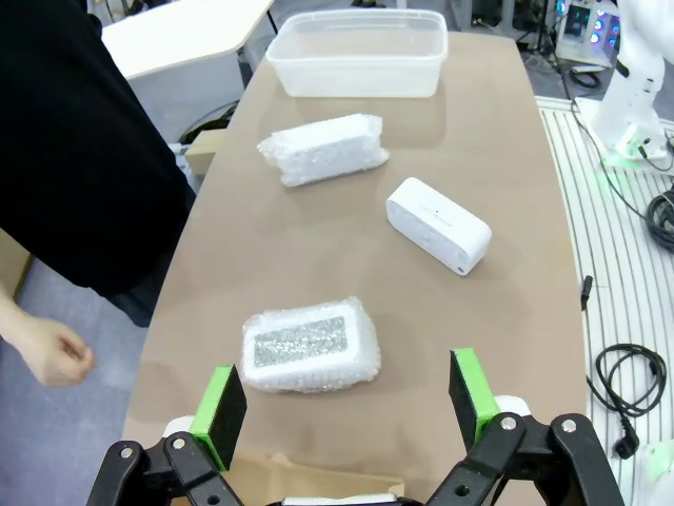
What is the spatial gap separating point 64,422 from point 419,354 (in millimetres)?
1847

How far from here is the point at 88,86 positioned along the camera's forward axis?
46.0 cm

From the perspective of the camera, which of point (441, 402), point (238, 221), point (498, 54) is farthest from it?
point (498, 54)

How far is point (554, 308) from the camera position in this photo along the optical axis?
445 millimetres

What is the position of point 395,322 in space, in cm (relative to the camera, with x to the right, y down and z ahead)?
(6.8, 7.8, 46.8)

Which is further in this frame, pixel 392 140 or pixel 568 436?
pixel 392 140

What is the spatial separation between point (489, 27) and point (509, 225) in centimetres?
222.6

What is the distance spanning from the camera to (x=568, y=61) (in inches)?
79.68

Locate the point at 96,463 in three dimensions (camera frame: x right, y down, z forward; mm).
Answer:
(-1088, 907, 1283)

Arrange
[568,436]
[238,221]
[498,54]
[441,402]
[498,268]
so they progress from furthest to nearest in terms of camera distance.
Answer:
1. [498,54]
2. [238,221]
3. [498,268]
4. [441,402]
5. [568,436]

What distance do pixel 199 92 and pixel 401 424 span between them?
246.7 centimetres

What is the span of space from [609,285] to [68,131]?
92.8 cm

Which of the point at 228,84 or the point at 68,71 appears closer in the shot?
the point at 68,71

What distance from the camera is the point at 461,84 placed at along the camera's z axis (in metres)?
0.674

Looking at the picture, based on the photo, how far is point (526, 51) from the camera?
6.596ft

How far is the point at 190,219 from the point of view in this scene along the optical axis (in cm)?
59.5

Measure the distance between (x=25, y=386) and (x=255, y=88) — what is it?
6.648ft

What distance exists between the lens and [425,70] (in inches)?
23.21

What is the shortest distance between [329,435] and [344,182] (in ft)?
1.205

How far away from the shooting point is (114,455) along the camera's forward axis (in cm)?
9.1

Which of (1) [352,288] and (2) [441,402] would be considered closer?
(2) [441,402]

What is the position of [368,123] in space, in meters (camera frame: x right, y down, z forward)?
(0.040, -0.197, 0.533)

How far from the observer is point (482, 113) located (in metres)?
0.628
